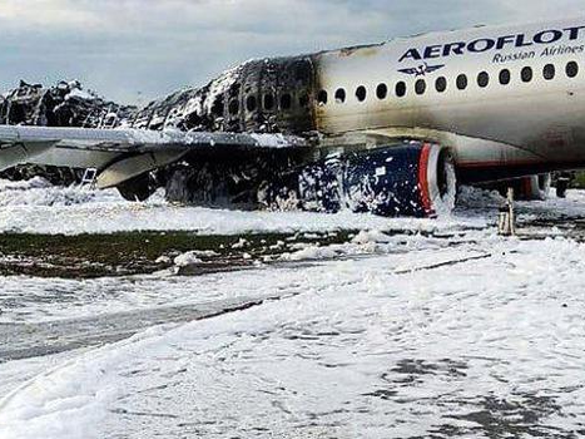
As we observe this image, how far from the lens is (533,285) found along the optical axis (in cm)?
889

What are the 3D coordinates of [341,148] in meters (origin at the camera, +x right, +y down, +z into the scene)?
(0.90, -1.31, 17.80)

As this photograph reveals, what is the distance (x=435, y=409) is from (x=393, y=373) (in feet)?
2.60

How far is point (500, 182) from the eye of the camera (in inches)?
752

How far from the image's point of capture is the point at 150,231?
1482cm

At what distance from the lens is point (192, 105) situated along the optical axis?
2032cm

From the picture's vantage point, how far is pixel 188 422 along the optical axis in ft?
15.6

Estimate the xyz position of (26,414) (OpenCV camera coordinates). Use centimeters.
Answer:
(-134, 98, 479)

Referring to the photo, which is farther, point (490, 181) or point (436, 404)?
point (490, 181)

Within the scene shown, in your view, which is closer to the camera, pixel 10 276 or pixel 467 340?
pixel 467 340

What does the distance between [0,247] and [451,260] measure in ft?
19.7

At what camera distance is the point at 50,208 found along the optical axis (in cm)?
1877

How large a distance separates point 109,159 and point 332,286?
10.3 m

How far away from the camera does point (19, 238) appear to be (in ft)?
45.3

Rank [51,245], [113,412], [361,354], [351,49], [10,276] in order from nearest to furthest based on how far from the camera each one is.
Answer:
1. [113,412]
2. [361,354]
3. [10,276]
4. [51,245]
5. [351,49]

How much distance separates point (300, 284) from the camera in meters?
9.49

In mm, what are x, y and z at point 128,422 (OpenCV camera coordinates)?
(-816, 1007, 4742)

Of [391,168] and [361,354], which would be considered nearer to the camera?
[361,354]

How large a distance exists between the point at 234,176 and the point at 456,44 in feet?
16.0

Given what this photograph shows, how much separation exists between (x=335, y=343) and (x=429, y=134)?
11245 millimetres

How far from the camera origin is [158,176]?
20.0m

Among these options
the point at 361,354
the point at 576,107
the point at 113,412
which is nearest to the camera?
the point at 113,412

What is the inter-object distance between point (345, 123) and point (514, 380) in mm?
13167
